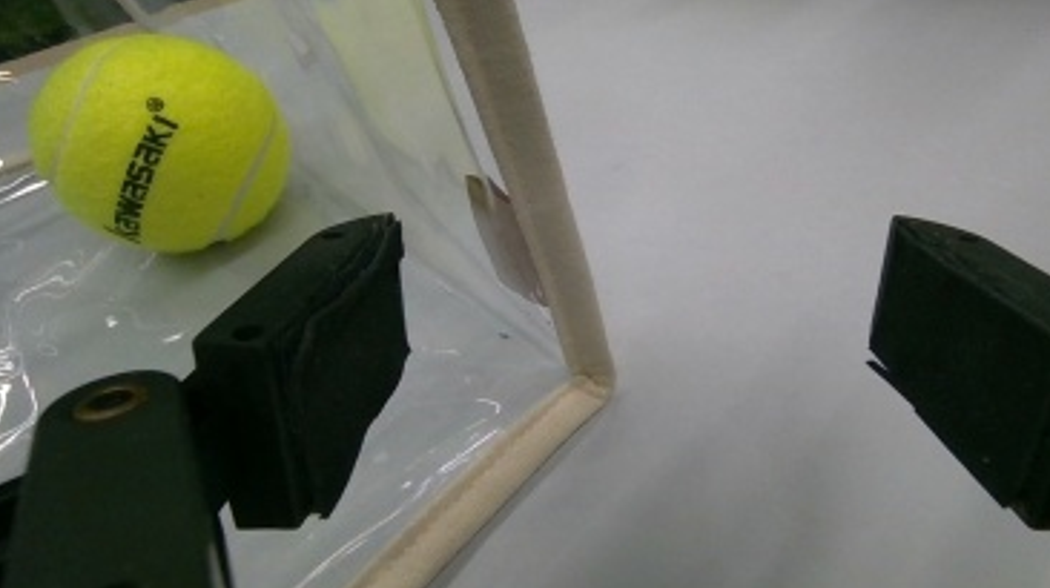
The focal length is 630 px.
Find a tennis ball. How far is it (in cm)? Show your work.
Location: (159, 133)
Edge pixels: (123, 236), (196, 43)
Apparent span = sqrt((196 - 123)**2 + (236 - 43)**2) = 206 px
Physical span ~ 6.1 cm
Depth = focal length * physical span / apparent span = 630 * 6.1 / 206 = 18.7 cm
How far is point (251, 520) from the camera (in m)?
0.072
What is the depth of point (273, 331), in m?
0.067
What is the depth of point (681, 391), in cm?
15.8
